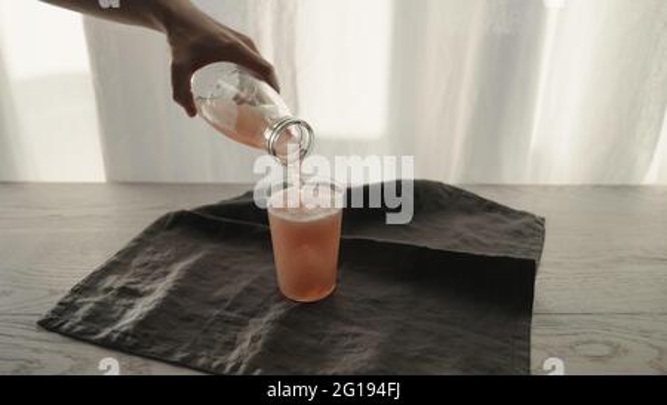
the clear glass tumbler len = 126 millimeters
Distance (the clear glass tumbler near column 306, row 238, the glass bottle near column 249, row 110) = 160 millimeters
true distance the wrinkled cloth near column 346, row 333 to the bottle neck near column 288, row 138 = 211 millimeters
the glass bottle width across = 70 millimeters
